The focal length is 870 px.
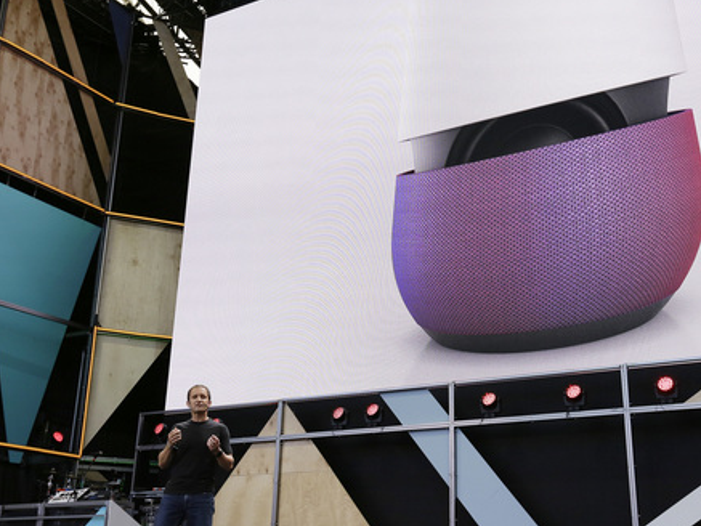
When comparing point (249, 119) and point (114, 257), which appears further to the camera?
point (114, 257)

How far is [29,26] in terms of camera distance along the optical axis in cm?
1010

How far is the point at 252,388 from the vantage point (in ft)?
21.9

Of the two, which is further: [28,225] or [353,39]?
[28,225]

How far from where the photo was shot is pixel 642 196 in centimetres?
533

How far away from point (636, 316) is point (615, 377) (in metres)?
0.44

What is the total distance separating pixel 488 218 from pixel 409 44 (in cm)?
172

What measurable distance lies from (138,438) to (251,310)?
5.71 feet

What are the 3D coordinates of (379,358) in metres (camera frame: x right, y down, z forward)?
(0.21, 0.68, 6.16)

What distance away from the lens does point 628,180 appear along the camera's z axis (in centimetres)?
535

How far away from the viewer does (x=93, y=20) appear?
11.3 meters

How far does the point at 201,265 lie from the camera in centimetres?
740

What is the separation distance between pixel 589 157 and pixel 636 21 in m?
0.98

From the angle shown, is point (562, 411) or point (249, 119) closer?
point (562, 411)

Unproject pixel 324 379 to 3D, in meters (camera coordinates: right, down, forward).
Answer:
(-0.19, 0.85, 6.38)

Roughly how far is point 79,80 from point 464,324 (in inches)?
268

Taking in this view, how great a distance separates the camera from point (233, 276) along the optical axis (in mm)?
7160

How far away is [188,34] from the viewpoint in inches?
462

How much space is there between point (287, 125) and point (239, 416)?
2.43 metres

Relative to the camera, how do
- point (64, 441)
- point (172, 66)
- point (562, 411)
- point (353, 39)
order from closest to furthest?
1. point (562, 411)
2. point (353, 39)
3. point (64, 441)
4. point (172, 66)

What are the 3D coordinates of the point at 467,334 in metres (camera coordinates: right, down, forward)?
(0.79, 0.48, 5.85)

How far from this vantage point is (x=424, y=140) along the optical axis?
6245 mm

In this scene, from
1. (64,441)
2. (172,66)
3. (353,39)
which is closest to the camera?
(353,39)
